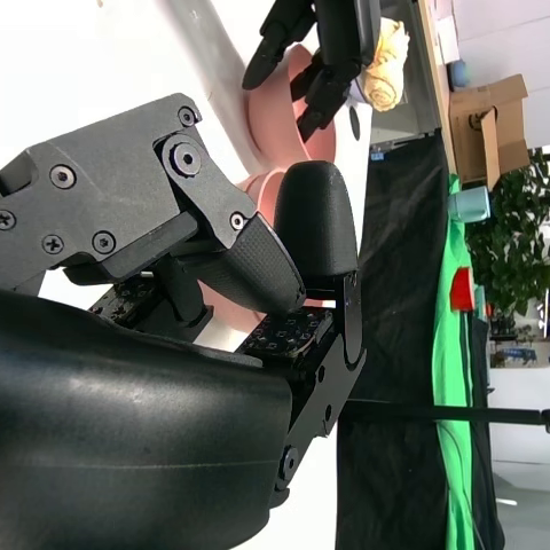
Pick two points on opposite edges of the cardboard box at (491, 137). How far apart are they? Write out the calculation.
Physical size ≈ 36.3 cm
Edge pixels: (486, 87), (497, 180)
Size in pixels = sqrt((497 - 486)^2 + (180 - 87)^2) = 94 px
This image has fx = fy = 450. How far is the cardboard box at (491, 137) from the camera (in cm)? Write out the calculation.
Depth = focal length * physical size / size in pixels = 450 * 36.3 / 94 = 173.8 cm
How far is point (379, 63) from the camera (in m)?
0.665
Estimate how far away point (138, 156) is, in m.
0.081
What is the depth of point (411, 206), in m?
0.994
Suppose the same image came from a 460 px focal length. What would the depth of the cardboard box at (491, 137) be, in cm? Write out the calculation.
Depth = focal length * physical size / size in pixels = 460 * 36.3 / 94 = 177.6 cm
